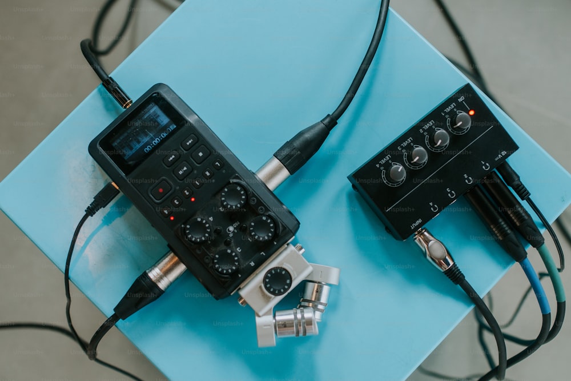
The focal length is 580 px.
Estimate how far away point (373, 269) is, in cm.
45.4
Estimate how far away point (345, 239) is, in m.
0.456
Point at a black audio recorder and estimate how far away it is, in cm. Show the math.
Location: (193, 190)
Edge pixels: (123, 113), (262, 264)
Size in pixels = √((262 − 123)² + (264 − 113)²) = 205 px
Real size ≈ 14.7 cm
Depth = focal length × real size / size in pixels = 580 × 14.7 / 205 = 41.6 cm
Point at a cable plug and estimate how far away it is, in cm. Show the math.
Location: (495, 224)
Edge pixels: (470, 189), (522, 260)
Size in pixels = √((522 − 470)² + (260 − 189)²) = 88 px
Real size ≈ 6.7 cm
Depth = focal length × real size / size in pixels = 580 × 6.7 / 88 = 44.2 cm
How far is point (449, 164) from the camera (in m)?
0.433
